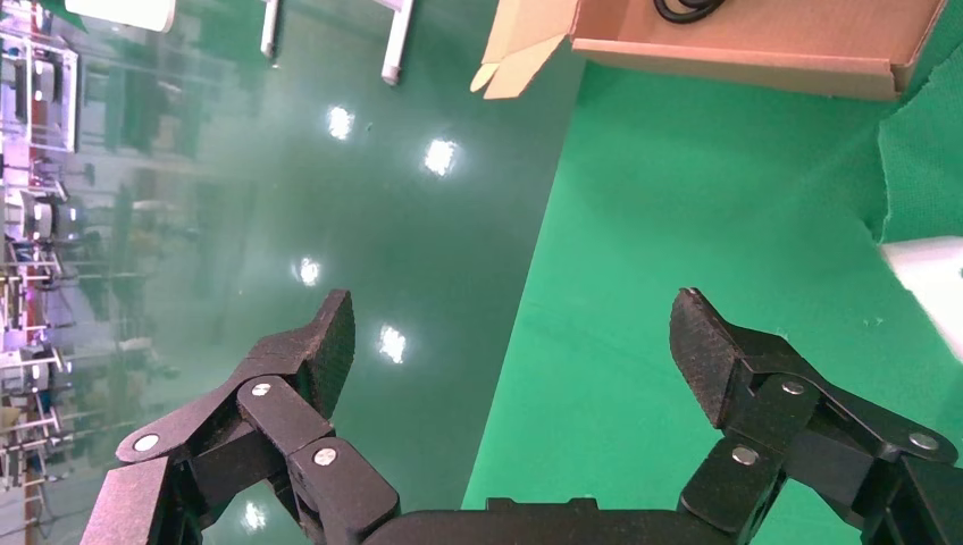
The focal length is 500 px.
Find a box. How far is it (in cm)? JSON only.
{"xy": [807, 63], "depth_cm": 23.4}
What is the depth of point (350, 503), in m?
0.08
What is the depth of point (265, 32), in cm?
196.3
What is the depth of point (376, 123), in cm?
157.8
